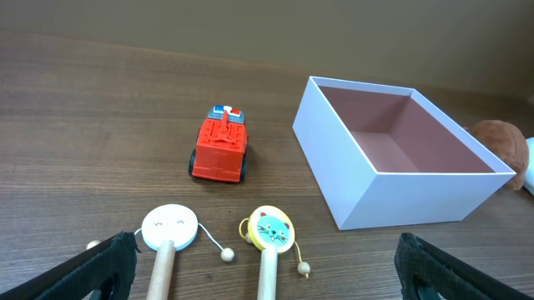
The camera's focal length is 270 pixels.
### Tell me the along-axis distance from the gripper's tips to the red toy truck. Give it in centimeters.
roughly 17.6 centimeters

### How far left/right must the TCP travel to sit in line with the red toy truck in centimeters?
left 5.1 centimeters

